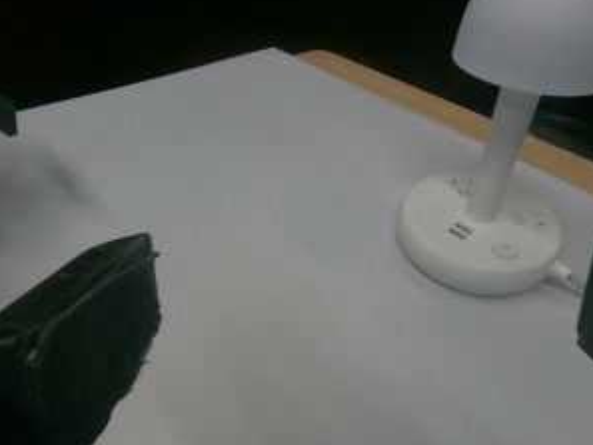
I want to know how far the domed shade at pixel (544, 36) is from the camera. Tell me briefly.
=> 200 mm from the camera.
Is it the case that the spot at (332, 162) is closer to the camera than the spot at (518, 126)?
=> no
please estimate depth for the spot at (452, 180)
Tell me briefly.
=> Estimated at 347 mm.
